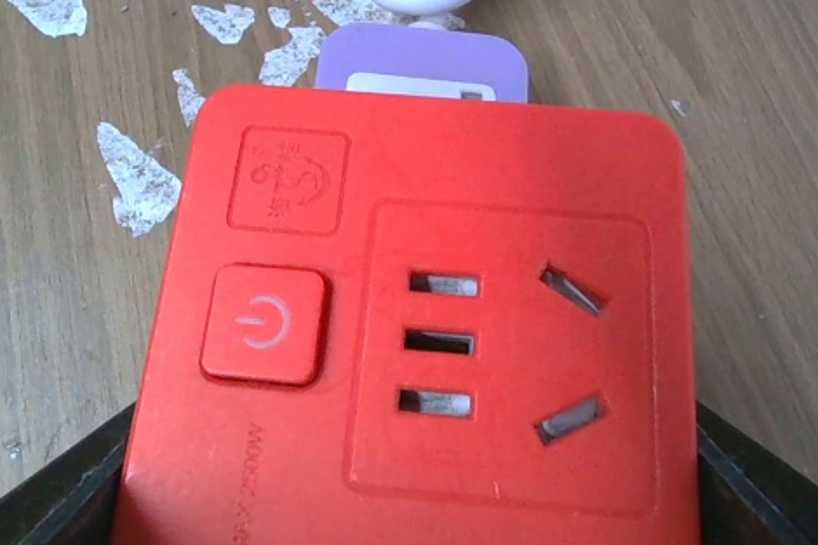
(1) If I want the fingers aimed exactly at the red square plastic socket block near (418, 399), how do I shift them without going forward?
Solution: 0.001 metres right; 0.020 metres up
(2) how much the gripper must go left-right, up-down and front-back for touching the lilac plastic socket block near (368, 56)?
(1) 0.009 metres left; 0.030 metres up; 0.085 metres forward
(2) 0.009 metres left; 0.030 metres down; 0.085 metres forward
Solution: 1
